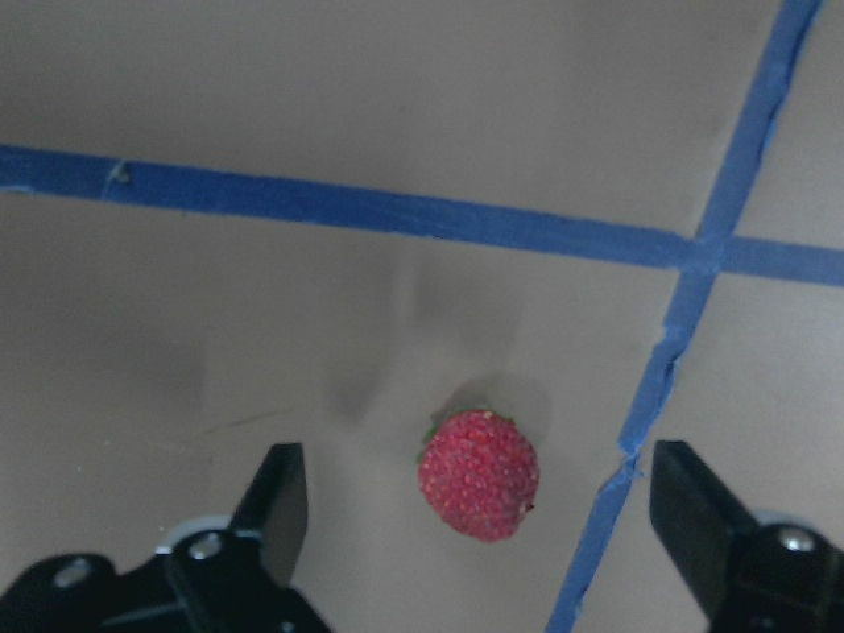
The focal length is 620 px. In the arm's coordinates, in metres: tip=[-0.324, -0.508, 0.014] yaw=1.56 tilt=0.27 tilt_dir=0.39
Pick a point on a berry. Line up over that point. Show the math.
Berry: at (479, 474)
Where the gripper would land: (476, 464)
Offset right in the picture ≈ -0.001 m
Offset up in the picture ≈ 0.005 m
Picture right, in the arm's axes = (cos(yaw), sin(yaw)) = (cos(1.56), sin(1.56)) = (0.011, 1.000)
Picture up, in the arm's axes = (-sin(yaw), cos(yaw)) = (-1.000, 0.011)
Move = offset right · picture right + offset up · picture up = -0.001 · (0.011, 1.000) + 0.005 · (-1.000, 0.011) = (-0.005, -0.001) m
Goal = tip + move = (-0.324, -0.508) + (-0.005, -0.001) = (-0.329, -0.509) m
Distance to move = √((-0.005)² + (-0.001)²) = 0.005 m
Lined up to begin with (within 0.02 m)? 0.005 < 0.02, so yes
